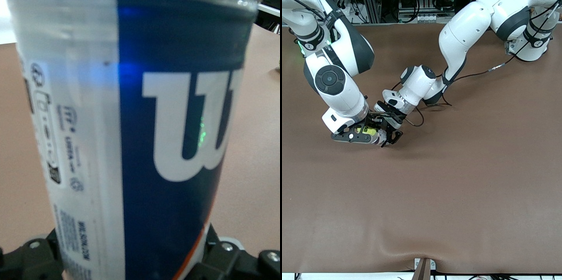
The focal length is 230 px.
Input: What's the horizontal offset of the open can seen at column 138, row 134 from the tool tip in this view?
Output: 0.7 cm to the right
